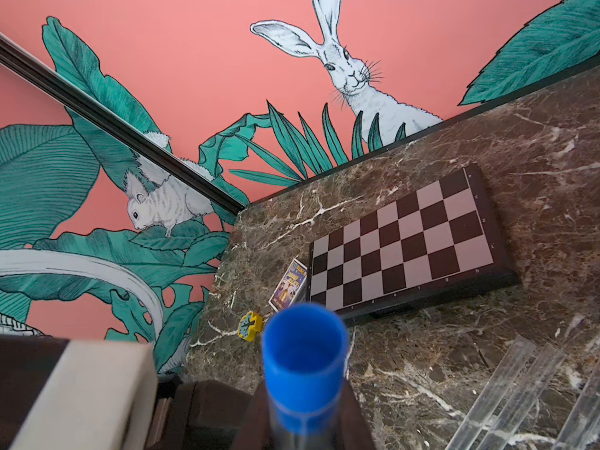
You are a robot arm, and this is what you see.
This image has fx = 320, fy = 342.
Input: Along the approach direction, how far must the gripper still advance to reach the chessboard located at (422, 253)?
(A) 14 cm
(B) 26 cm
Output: B
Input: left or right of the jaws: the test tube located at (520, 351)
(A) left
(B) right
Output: B
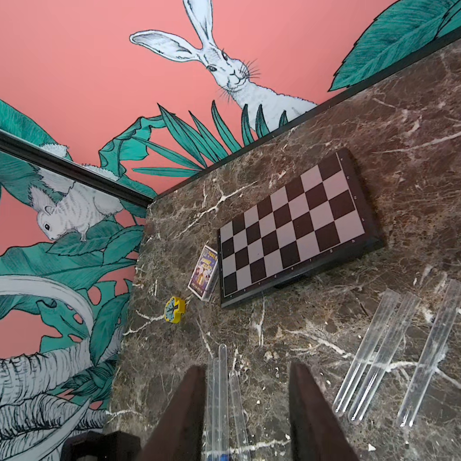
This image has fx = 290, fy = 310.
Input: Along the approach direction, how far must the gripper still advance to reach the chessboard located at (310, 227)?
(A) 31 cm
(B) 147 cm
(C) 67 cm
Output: A
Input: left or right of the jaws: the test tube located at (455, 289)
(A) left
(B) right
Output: B
